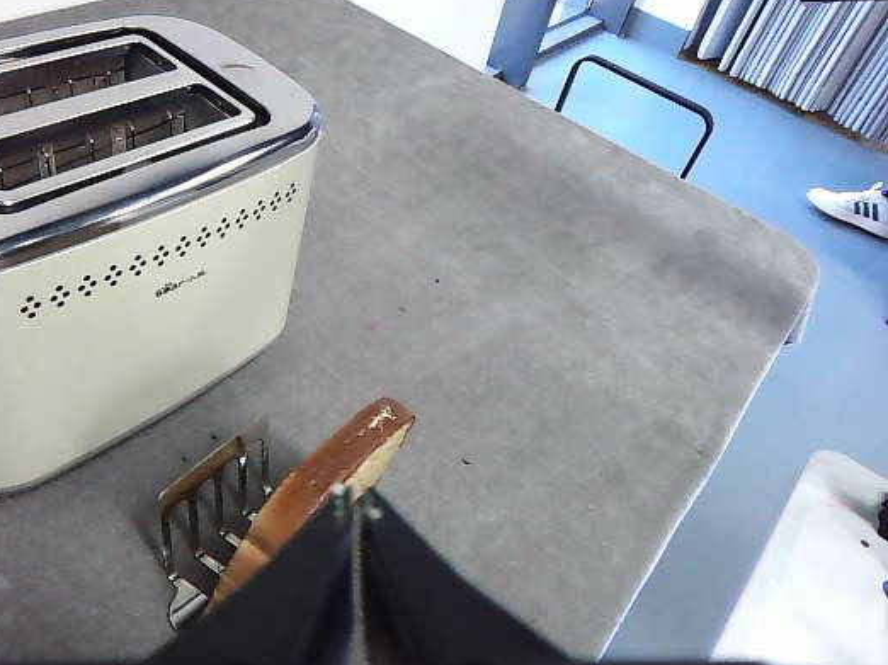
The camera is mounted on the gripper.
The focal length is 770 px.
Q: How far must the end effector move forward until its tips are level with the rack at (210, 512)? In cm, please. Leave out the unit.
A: 27.3
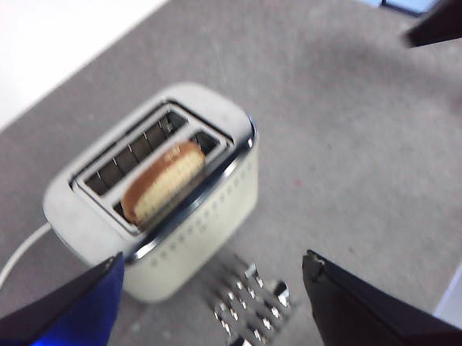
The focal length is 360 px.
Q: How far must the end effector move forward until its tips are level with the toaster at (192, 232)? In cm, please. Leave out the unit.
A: 25.4
